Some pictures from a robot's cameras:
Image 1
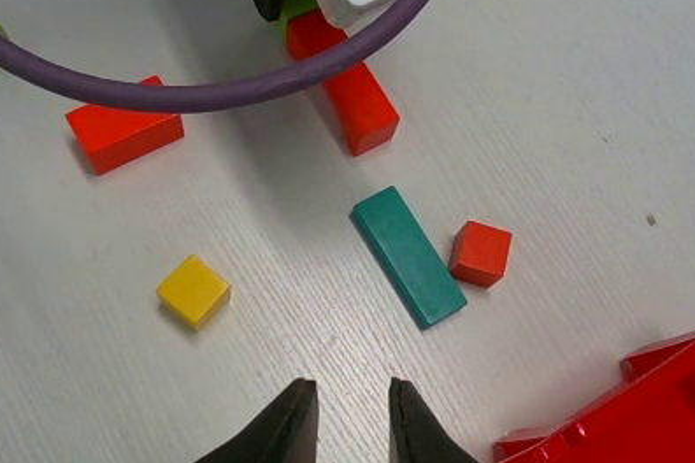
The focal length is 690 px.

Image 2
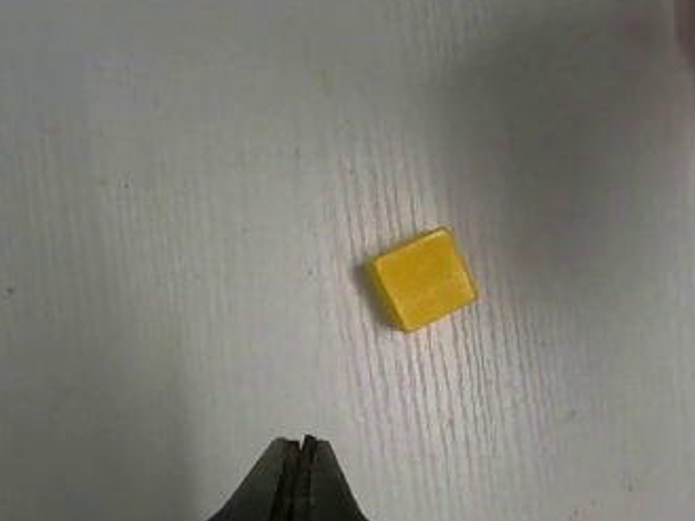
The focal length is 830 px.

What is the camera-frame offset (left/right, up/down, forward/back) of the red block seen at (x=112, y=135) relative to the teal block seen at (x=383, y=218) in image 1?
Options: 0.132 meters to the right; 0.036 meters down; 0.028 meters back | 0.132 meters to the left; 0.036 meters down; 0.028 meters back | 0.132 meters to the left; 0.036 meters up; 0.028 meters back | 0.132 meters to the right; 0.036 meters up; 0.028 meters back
0.132 meters to the left; 0.036 meters up; 0.028 meters back
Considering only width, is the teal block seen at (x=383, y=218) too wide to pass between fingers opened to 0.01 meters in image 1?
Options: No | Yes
Yes
